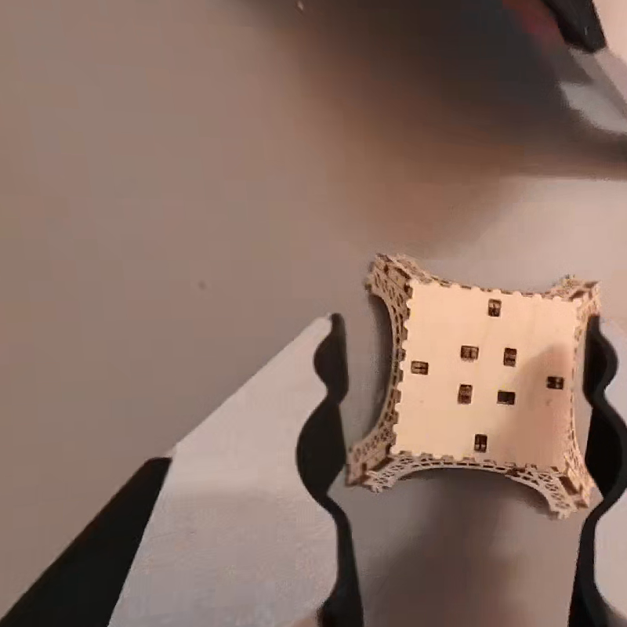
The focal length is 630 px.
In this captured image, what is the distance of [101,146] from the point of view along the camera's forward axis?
0.220m

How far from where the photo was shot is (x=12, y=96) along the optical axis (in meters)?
0.226

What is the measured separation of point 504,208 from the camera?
197 millimetres

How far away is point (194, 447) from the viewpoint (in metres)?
0.098

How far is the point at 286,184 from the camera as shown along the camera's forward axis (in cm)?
20.9

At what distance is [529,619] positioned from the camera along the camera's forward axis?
0.575 ft

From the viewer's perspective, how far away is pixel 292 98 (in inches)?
8.40
